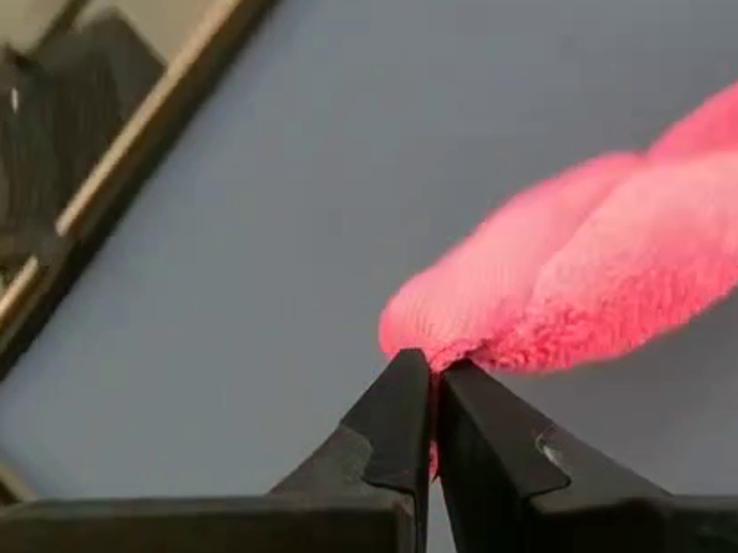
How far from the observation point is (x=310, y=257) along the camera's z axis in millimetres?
396

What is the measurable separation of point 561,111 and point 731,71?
11.2 centimetres

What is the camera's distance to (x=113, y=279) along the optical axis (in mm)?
420

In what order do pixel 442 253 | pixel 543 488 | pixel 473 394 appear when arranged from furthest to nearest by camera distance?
pixel 442 253, pixel 473 394, pixel 543 488

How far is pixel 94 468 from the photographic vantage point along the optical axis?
0.374m

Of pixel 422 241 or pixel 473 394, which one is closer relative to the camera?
pixel 473 394

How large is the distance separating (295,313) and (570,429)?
0.182 m

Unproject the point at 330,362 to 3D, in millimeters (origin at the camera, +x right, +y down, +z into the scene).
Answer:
(-24, 54, 368)

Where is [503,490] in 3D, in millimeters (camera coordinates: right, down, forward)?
(15, 24, 64)

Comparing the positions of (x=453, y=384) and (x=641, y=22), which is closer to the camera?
(x=453, y=384)

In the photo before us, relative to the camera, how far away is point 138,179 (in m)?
0.439

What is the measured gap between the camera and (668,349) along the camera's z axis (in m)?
0.331

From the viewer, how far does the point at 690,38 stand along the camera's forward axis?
1.296ft

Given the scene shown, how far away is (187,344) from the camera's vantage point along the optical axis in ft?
1.284

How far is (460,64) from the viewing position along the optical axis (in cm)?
42.6

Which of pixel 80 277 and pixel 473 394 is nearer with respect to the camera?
pixel 473 394

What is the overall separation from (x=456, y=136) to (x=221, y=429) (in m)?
0.249

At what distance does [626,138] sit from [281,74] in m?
0.257

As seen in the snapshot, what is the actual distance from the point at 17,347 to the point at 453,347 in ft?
1.328

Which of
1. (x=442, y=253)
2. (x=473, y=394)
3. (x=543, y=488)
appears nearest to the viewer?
(x=543, y=488)

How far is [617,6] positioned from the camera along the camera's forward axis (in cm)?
41.5

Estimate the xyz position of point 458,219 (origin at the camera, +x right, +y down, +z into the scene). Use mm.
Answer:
(59, -37, 385)

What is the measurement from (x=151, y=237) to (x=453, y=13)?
28.1 cm
